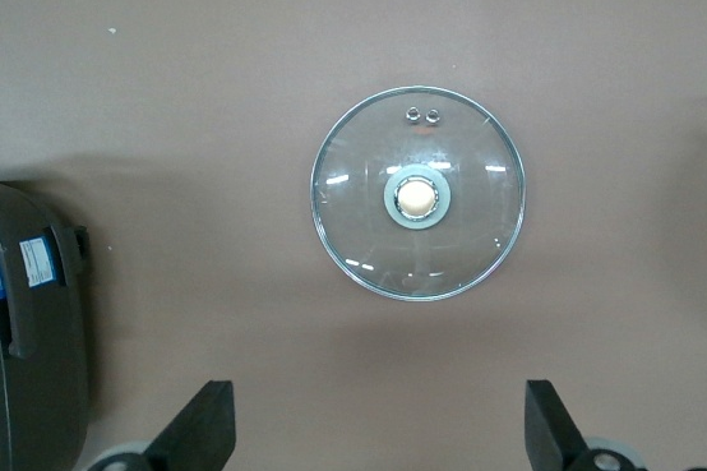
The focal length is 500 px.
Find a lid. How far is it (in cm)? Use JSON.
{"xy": [364, 193], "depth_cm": 55.2}
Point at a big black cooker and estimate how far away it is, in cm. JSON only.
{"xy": [38, 328], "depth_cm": 46.1}
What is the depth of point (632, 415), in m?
0.571
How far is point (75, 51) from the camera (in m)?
0.549
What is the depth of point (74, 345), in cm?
51.6
